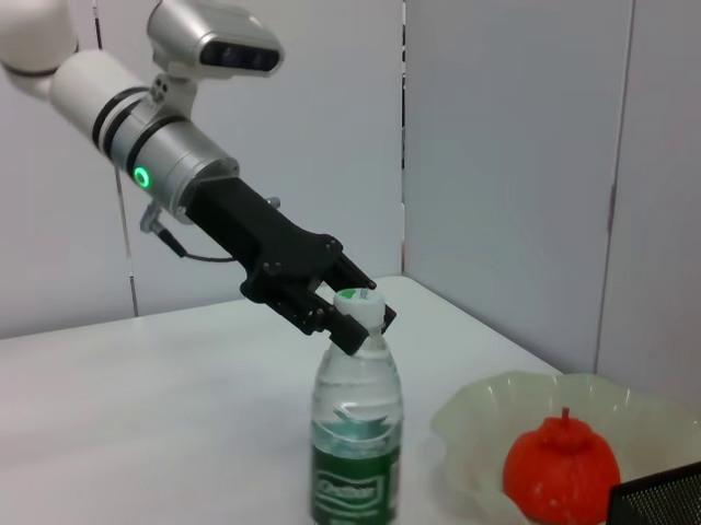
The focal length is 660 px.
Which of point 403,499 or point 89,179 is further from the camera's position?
point 89,179

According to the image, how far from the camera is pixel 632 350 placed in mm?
654

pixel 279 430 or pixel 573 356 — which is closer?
pixel 279 430

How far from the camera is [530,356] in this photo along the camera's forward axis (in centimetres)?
76.8

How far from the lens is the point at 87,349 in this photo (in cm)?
79.6

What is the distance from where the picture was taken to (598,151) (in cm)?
65.3

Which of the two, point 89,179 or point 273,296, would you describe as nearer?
point 273,296

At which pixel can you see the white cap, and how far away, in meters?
[356,317], 0.440 meters

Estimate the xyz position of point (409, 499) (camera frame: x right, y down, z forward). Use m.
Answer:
(0.040, 0.186, 0.527)

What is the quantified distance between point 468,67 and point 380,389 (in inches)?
20.00

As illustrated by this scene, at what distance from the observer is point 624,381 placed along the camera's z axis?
67.0cm

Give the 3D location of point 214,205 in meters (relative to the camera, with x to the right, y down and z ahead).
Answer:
(-0.097, -0.040, 0.448)

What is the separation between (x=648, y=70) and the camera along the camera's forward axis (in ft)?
1.933

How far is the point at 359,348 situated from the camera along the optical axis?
0.443m

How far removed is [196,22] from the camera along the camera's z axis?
42.4 centimetres

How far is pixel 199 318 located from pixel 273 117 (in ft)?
0.947

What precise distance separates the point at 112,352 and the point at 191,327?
10.3 centimetres

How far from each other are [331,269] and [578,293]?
350mm
